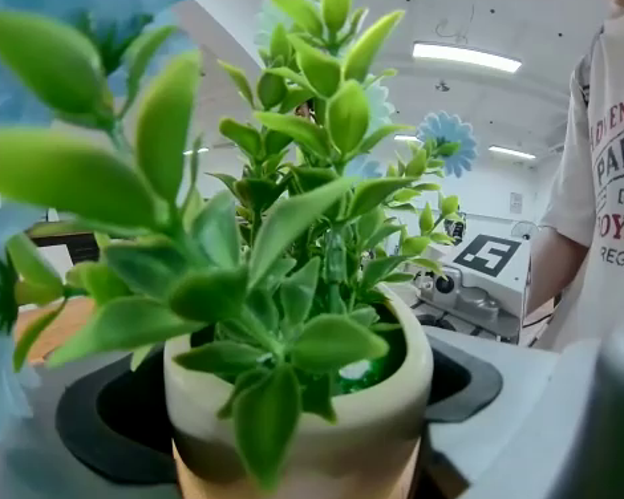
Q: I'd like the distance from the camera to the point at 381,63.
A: 2.169 meters
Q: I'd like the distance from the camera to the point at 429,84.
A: 2.403 meters
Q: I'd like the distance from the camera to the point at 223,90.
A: 2.740 meters
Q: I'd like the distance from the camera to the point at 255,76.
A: 1.162 meters
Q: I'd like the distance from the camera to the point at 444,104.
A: 2.867 meters
